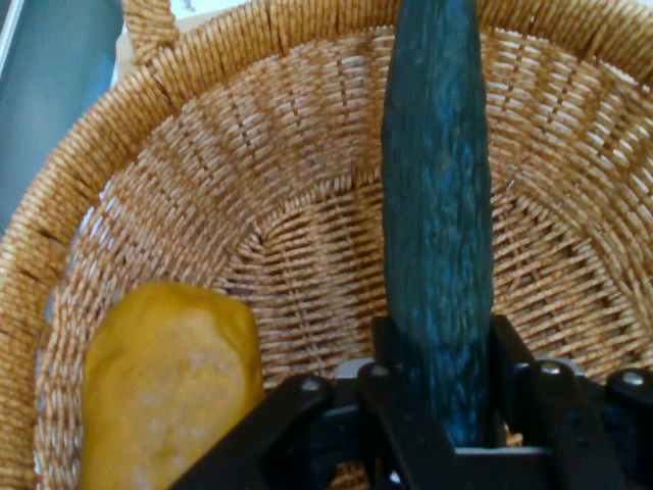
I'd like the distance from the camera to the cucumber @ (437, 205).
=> 16.1 cm.
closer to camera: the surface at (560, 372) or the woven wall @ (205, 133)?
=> The surface at (560, 372).
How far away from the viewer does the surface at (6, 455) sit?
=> 18.5 cm.
